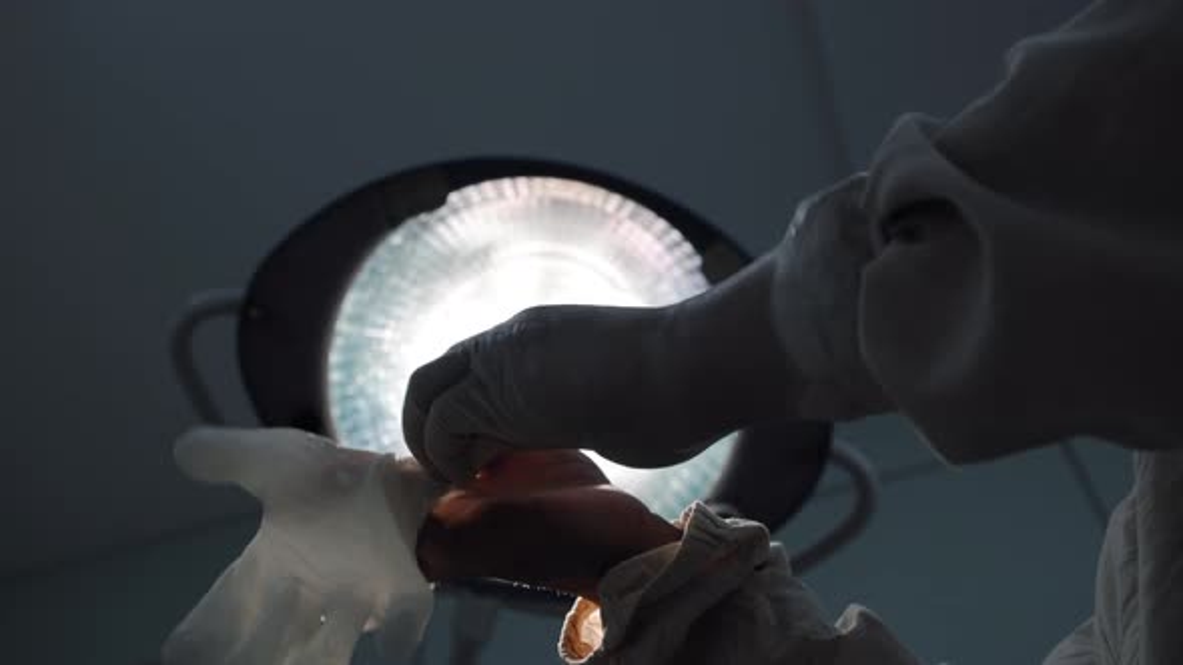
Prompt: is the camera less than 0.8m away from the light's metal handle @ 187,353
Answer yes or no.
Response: No.

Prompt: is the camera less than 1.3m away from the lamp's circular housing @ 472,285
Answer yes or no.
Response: No.

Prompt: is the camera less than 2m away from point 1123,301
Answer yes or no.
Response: Yes.

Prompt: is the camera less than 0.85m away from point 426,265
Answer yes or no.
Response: No.

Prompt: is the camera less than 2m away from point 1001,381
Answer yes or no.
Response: Yes.

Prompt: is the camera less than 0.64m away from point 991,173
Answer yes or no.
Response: No.

